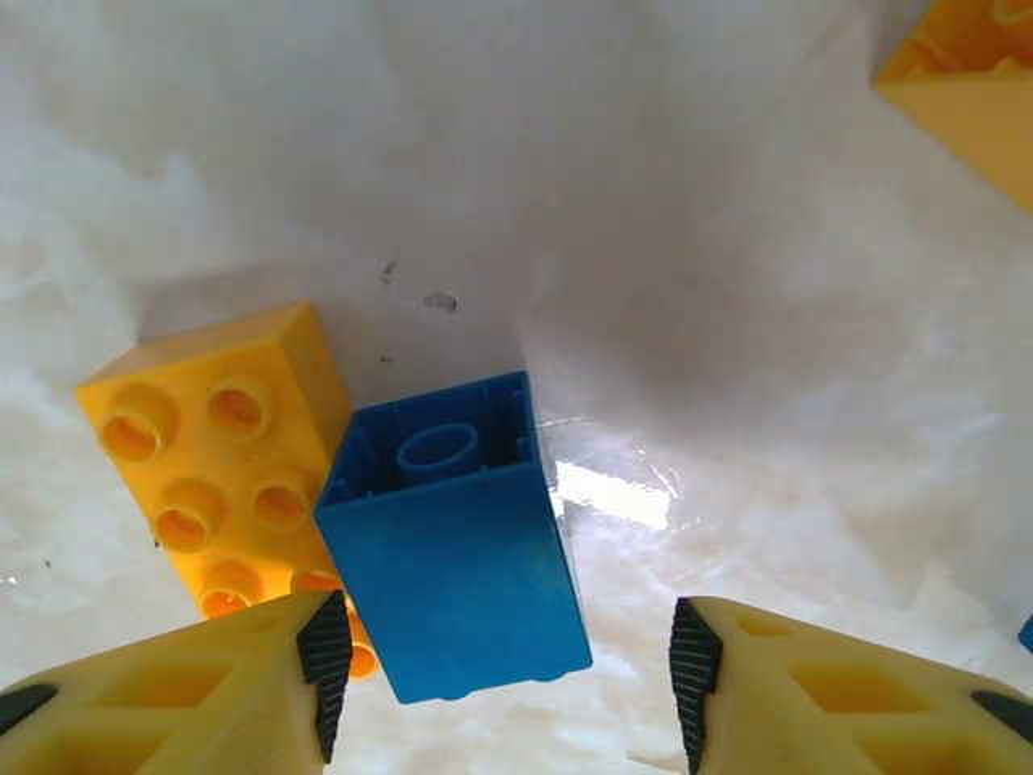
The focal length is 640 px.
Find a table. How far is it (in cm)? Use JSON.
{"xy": [678, 210], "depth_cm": 10.0}
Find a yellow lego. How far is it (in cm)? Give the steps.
Pixel: (218, 460)
Edges: (133, 493), (341, 440)
Size in pixels = √((341 - 133)² + (493 - 440)²) = 215 px
Physical size ≈ 3.2 cm
Distance from the camera = focal length × physical size / size in pixels = 640 × 3.2 / 215 = 9.5 cm
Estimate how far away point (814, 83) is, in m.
0.093
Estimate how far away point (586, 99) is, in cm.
9.3
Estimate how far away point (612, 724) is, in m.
0.148
